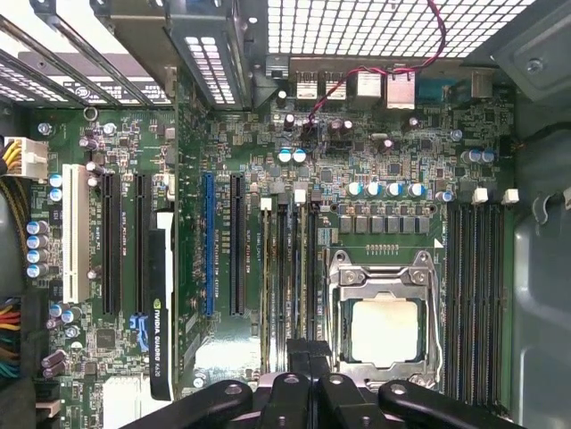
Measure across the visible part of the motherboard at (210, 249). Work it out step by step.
Physical size ≈ 29.7 cm
Opposite edges: (47, 252), (499, 244)
Size in the image = √((499 − 47)² + (252 − 244)²) = 452 px
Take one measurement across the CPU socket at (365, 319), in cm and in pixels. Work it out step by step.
Physical size ≈ 7.4 cm
Opposite edges: (327, 319), (436, 319)
Size in the image = 436 − 327 = 109 px
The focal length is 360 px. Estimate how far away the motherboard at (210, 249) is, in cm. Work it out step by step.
Distance from the camera = focal length × physical size / size in the image = 360 × 29.7 / 452 = 23.7 cm
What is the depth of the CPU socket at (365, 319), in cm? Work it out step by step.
Distance from the camera = focal length × physical size / size in the image = 360 × 7.4 / 109 = 24.4 cm
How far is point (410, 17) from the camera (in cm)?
15.6
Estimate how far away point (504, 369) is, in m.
0.237
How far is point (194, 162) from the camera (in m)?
0.187
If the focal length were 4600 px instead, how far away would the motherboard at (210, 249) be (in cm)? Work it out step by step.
Distance from the camera = focal length × physical size / size in the image = 4600 × 29.7 / 452 = 302.3 cm
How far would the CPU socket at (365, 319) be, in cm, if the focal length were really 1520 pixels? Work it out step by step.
Distance from the camera = focal length × physical size / size in the image = 1520 × 7.4 / 109 = 103.2 cm
